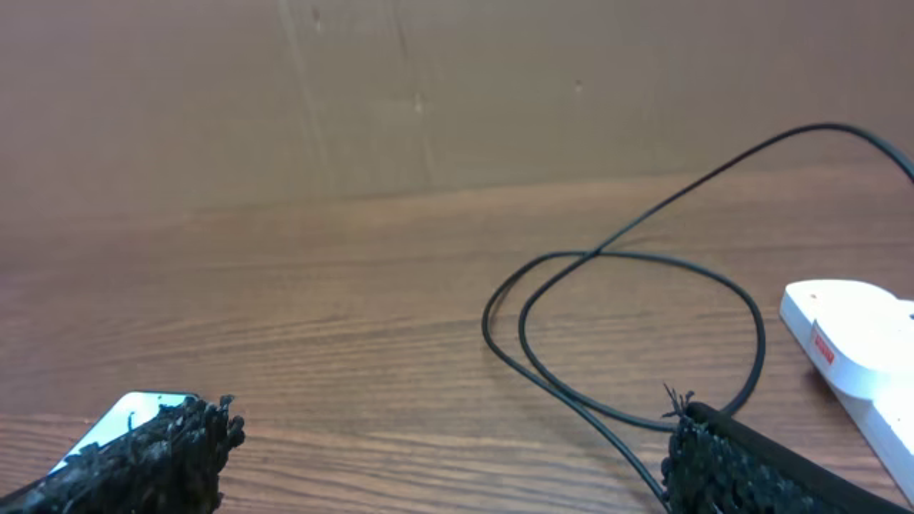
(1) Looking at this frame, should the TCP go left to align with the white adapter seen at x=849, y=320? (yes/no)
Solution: no
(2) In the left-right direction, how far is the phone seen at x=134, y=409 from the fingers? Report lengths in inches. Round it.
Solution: 10 in left
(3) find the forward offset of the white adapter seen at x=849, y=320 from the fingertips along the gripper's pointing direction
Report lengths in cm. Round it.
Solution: 15 cm
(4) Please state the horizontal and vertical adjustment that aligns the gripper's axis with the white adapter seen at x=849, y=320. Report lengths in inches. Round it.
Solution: 9 in right, 3 in down
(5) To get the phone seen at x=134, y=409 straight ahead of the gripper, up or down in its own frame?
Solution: down
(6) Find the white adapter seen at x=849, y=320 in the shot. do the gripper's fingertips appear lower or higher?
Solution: lower
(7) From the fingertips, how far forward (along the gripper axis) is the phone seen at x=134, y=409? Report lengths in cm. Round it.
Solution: 20 cm
